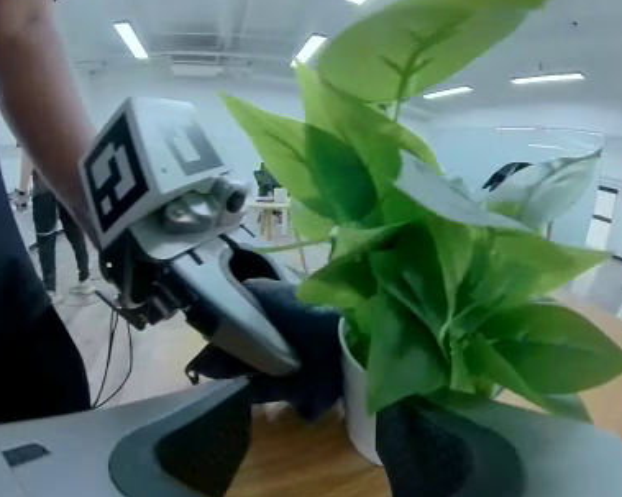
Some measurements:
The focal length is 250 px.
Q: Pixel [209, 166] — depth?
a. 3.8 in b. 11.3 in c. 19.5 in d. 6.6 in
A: d
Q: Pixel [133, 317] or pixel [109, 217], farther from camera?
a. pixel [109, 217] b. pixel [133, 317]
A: b
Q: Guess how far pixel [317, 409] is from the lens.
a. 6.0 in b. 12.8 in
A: a
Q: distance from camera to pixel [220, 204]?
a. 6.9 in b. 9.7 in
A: a
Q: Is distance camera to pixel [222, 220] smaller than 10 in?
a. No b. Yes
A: b
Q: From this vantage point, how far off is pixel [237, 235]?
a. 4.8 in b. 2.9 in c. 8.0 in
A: c
